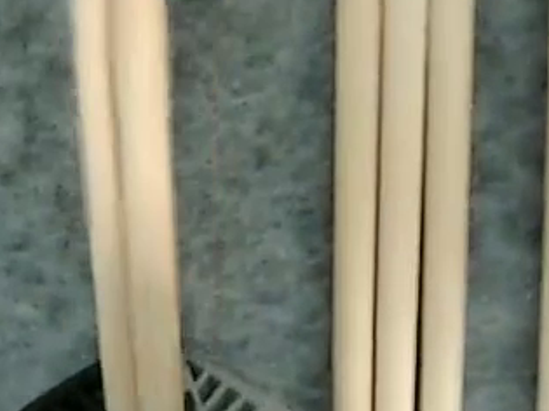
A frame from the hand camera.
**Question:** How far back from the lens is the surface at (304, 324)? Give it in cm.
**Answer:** 13.6 cm

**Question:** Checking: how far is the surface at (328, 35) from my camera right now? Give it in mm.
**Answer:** 125 mm

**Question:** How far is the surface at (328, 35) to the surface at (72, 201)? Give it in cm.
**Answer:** 4.7 cm

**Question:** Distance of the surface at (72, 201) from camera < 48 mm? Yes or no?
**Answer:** no

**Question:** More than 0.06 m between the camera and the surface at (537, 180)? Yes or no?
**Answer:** yes

